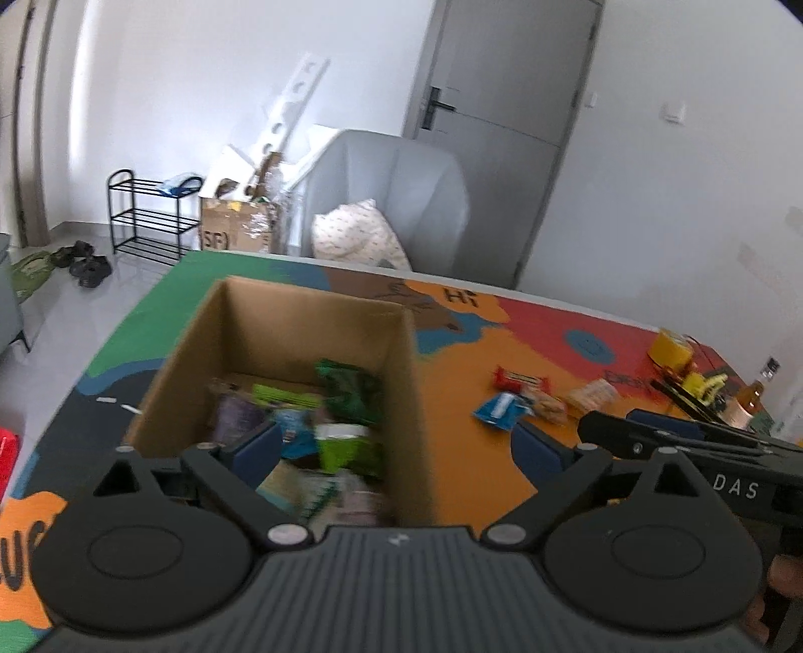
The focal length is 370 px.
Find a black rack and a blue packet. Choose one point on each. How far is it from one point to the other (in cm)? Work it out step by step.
Black rack: pixel (132, 218), depth ~ 186.8 cm
Blue packet: pixel (503, 411), depth ~ 34.5 cm
Gap in the image plane ~ 198.0 cm
Depth gap = 186.8 - 34.5 = 152.3 cm
Straight-line distance = sqrt(gap in the image plane**2 + depth gap**2) = sqrt(198.0**2 + 152.3**2) = 249.8 cm
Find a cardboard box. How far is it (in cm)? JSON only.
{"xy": [252, 332], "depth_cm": 30.4}
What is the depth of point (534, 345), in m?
0.51
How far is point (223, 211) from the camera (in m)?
1.62
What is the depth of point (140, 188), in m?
1.76
